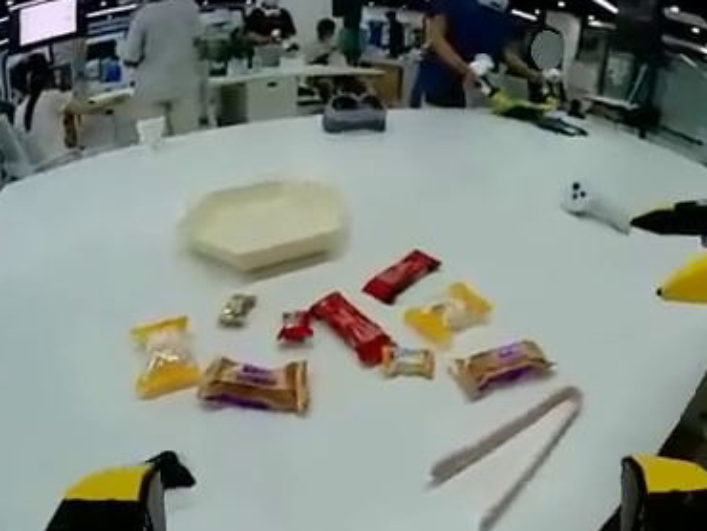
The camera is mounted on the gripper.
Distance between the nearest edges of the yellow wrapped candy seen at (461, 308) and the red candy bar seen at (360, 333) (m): 0.031 m
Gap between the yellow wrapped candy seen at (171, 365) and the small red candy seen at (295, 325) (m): 0.072 m
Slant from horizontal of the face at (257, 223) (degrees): 2°
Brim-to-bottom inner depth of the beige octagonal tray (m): 0.026 m
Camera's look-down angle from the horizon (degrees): 32°
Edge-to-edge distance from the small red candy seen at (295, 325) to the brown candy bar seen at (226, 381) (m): 0.037 m
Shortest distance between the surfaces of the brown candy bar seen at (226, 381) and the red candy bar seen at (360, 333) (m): 0.045 m
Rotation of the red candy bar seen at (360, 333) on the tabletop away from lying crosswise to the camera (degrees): 51°
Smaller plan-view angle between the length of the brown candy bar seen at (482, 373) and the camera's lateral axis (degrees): 18°
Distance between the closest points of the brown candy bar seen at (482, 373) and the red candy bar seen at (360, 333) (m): 0.054 m
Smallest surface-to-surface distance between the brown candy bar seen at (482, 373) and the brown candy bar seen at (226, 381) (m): 0.113 m
